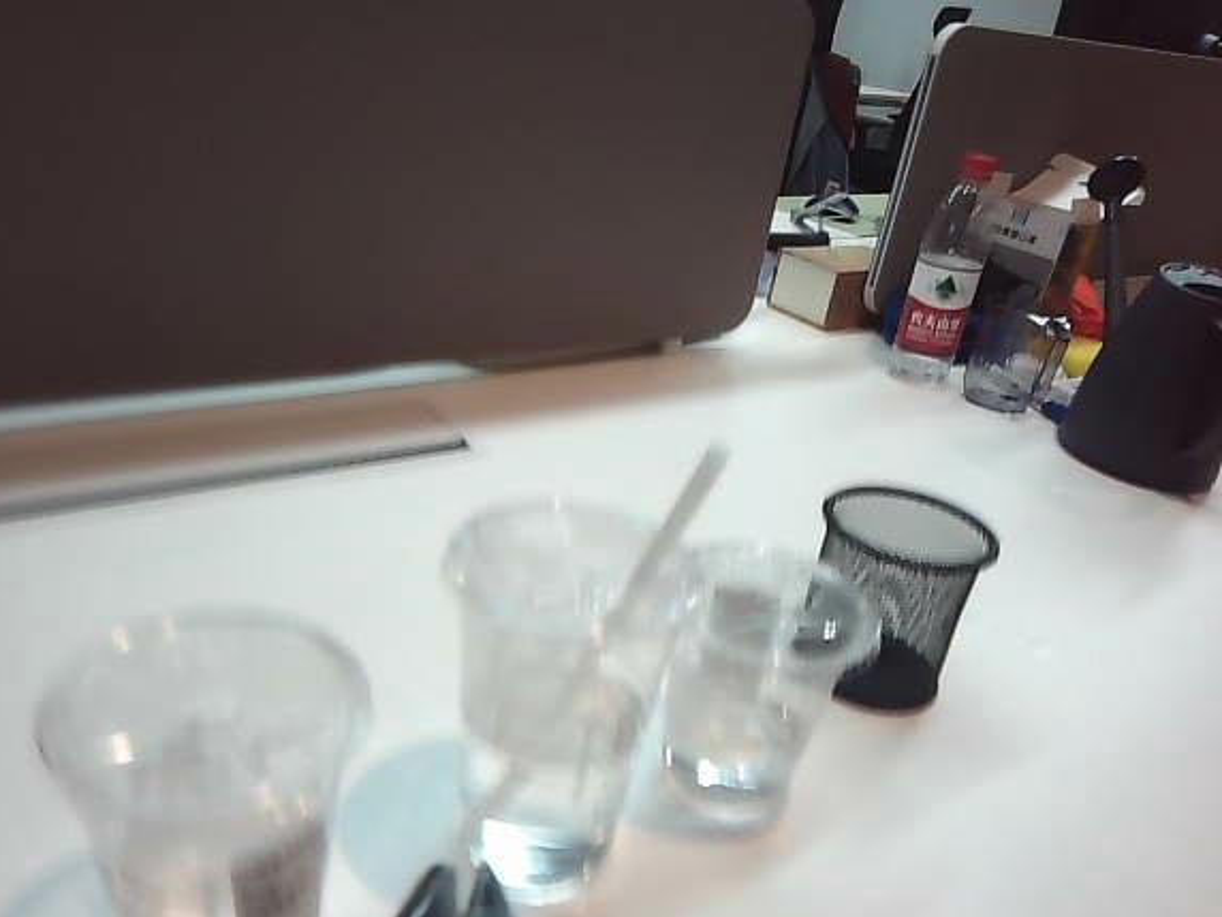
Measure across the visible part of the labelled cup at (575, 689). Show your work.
Actual span ≈ 15.6 cm
Endpoints: (558, 498), (592, 874)
Span in pixels = sqrt((592 - 558)^2 + (874 - 498)^2) = 378 px
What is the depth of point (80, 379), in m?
0.71
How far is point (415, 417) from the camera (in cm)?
81.1
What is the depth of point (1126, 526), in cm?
78.7
